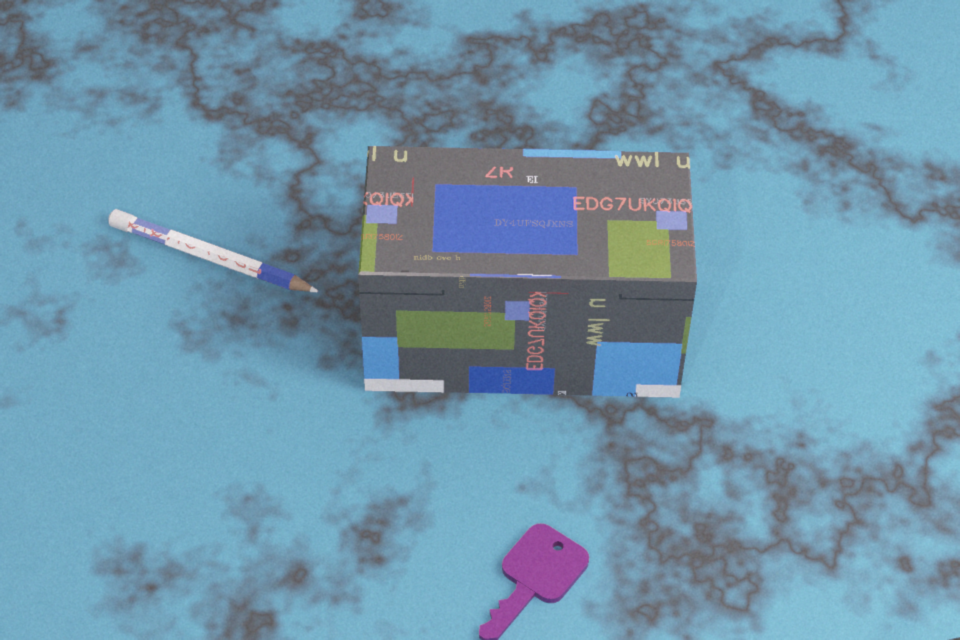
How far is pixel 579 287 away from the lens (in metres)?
0.696

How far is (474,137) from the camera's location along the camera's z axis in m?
0.831

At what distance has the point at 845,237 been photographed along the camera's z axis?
31.45 inches

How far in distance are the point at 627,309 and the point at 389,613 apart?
137 millimetres

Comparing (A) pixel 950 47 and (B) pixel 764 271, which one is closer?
(B) pixel 764 271

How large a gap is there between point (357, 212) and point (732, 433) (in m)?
0.181

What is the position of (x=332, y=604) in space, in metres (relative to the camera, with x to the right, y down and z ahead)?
(-0.052, 0.100, 0.692)

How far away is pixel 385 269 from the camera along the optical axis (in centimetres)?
69.4

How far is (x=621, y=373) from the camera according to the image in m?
0.736

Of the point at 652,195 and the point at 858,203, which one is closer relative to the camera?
the point at 652,195

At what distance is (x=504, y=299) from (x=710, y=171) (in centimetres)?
15.6

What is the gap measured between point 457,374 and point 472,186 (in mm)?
72

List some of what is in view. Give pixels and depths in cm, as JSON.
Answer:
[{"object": "key", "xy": [536, 574], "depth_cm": 69.6}, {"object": "pencil", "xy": [207, 251], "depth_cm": 78.2}]

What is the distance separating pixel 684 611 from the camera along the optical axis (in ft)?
2.269

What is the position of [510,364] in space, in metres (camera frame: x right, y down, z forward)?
(0.011, 0.017, 0.733)

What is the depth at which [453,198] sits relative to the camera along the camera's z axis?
71.5cm

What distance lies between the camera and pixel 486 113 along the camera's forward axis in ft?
2.754

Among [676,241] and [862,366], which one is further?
[862,366]
